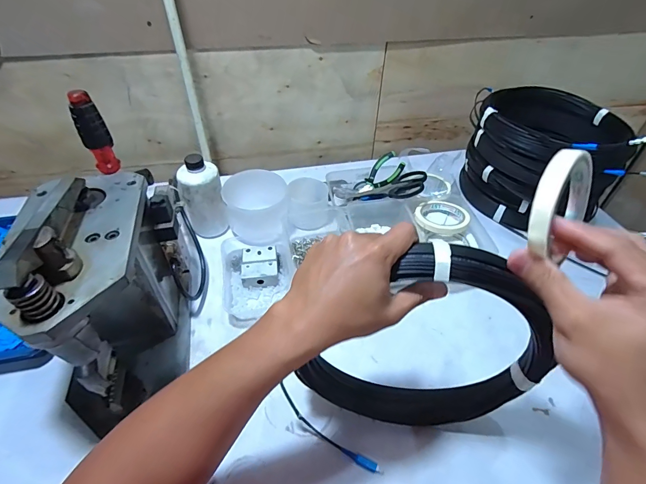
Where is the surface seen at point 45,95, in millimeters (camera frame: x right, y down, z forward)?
(-597, -316, 780)

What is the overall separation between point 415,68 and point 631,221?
102.2 cm

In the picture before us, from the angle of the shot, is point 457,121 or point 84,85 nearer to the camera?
point 84,85

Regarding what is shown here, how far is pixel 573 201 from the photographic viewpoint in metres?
0.29

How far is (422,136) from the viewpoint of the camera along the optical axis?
1.05m

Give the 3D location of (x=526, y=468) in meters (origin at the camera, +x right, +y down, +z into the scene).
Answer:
(0.249, 0.278, 0.428)

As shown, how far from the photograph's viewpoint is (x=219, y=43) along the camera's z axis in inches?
29.89

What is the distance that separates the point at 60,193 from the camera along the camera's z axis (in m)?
0.39

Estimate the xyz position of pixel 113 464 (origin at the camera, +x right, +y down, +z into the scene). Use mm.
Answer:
(-160, 171, 277)

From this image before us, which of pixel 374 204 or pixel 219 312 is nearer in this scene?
pixel 219 312

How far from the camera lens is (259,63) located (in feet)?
2.67

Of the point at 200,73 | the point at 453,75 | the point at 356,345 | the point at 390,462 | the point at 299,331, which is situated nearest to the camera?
the point at 299,331

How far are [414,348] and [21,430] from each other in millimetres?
543

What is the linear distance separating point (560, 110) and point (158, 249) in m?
0.81

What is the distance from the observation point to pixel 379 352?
0.54 meters

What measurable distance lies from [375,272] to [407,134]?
0.85 m

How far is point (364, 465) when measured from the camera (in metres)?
0.43

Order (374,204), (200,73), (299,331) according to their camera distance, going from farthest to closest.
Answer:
(200,73) > (374,204) > (299,331)

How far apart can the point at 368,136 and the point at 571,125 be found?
19.18 inches

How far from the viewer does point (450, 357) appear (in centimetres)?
54.0

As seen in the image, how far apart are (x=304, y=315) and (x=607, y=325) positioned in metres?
0.21

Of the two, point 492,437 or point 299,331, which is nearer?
point 299,331

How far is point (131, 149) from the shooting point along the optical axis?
0.87 metres
